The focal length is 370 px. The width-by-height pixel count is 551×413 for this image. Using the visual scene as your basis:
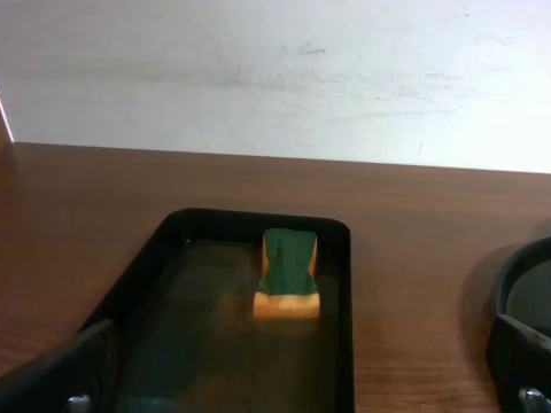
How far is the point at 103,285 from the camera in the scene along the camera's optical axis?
36.3 cm

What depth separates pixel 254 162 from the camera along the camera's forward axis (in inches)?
24.24

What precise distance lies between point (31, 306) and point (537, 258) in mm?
489

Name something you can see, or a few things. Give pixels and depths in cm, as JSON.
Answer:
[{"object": "sponge", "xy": [288, 273], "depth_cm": 32.7}]

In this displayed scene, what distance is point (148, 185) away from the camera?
1.784ft

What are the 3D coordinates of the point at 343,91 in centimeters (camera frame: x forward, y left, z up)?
(56.8, -10.6, 17.8)

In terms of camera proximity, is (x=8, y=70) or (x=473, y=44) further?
(x=8, y=70)

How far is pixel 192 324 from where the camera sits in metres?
0.31

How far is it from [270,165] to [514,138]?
1.293ft

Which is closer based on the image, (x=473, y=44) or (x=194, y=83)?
(x=473, y=44)

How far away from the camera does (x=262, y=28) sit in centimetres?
54.1

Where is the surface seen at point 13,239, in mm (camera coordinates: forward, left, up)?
(432, 287, -36)

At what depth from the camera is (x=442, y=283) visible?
1.151 ft

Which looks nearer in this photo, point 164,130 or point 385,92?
point 385,92

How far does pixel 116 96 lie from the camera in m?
0.63

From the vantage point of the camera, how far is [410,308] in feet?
1.07

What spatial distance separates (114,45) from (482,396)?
0.64 metres

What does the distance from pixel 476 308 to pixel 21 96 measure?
0.74 metres
